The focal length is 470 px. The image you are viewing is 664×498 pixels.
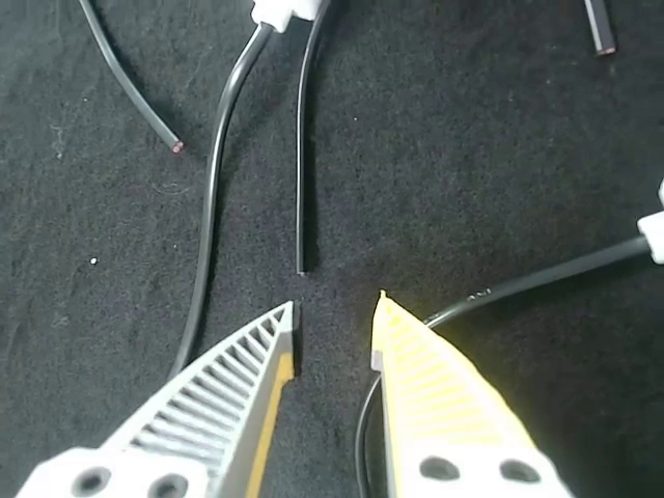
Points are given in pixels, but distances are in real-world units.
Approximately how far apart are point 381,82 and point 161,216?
8.9 cm

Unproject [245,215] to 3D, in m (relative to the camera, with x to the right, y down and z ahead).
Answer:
(-0.025, -0.009, 0.159)

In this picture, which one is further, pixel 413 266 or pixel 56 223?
pixel 56 223

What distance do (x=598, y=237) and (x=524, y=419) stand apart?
53 mm

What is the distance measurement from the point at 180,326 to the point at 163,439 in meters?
0.08

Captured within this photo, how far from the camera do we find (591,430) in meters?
0.12

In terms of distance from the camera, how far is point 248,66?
14.9 cm

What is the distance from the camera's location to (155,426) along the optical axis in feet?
0.29

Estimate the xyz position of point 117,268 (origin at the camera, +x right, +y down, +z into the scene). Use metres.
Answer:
(-0.075, 0.009, 0.176)

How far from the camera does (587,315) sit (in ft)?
0.41

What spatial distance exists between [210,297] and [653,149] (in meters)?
0.14

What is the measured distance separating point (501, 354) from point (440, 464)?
0.225 feet

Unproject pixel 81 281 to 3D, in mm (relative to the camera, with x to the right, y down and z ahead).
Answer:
(-91, 15, 181)

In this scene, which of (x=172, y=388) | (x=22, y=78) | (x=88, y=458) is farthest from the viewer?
(x=22, y=78)

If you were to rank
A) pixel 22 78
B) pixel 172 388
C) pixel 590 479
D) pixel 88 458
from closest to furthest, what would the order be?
pixel 88 458 < pixel 172 388 < pixel 590 479 < pixel 22 78

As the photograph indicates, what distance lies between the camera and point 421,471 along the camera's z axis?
0.07 metres

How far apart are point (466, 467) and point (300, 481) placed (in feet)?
0.31

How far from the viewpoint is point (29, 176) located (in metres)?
0.19

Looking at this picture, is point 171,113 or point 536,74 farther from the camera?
point 171,113

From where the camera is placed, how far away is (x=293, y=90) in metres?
0.15

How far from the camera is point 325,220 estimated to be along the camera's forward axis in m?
0.15

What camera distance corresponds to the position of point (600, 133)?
0.13 meters

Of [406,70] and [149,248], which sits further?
[149,248]
